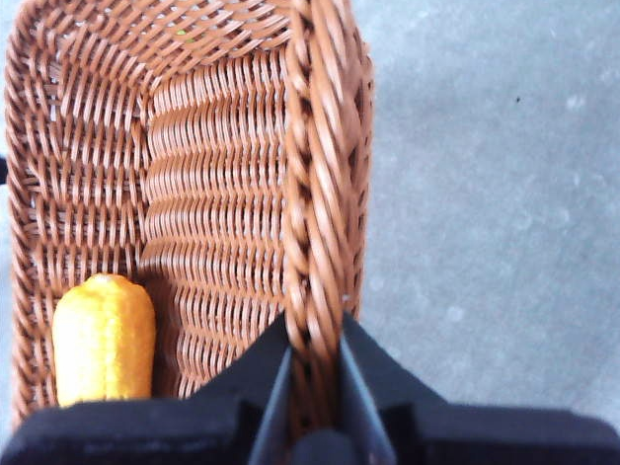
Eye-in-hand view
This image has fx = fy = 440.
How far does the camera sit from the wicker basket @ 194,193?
0.229 m.
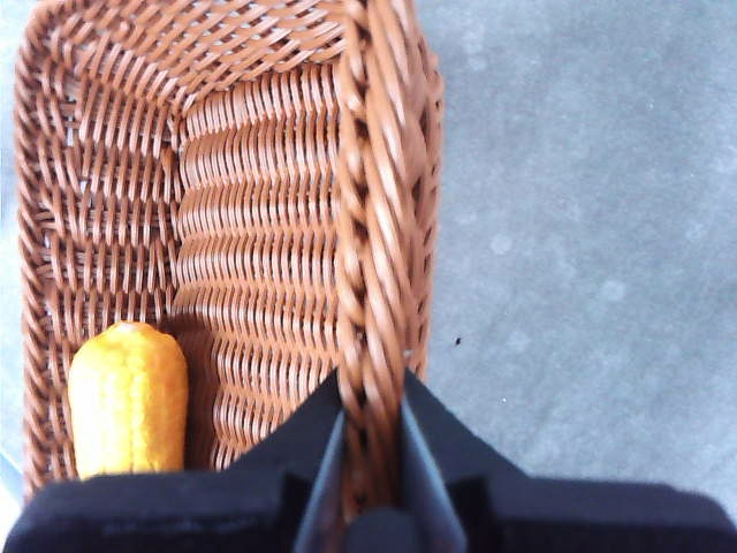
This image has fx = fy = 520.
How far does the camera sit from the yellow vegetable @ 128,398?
0.207 m.
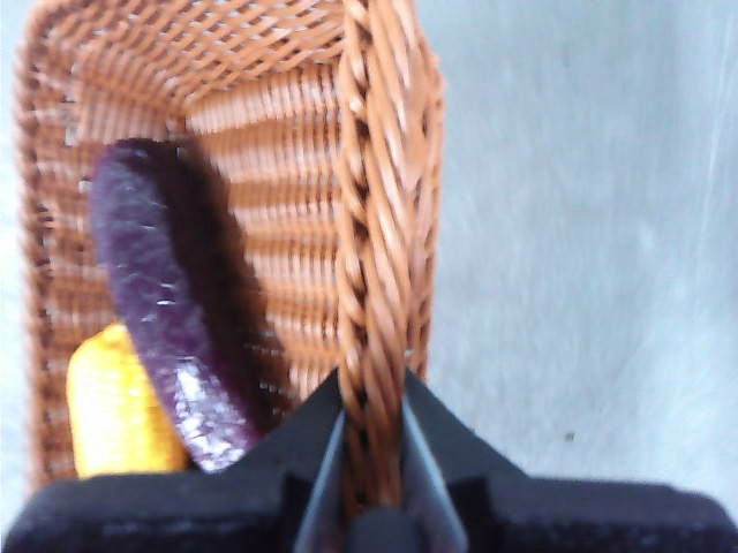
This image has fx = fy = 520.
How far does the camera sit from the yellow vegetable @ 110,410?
0.202 m.
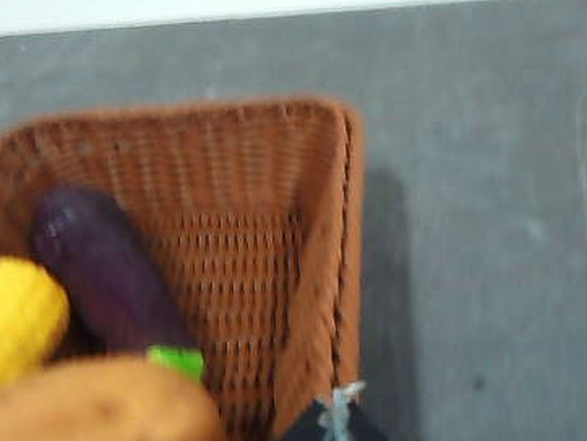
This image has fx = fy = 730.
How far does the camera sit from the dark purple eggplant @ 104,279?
0.298 m.
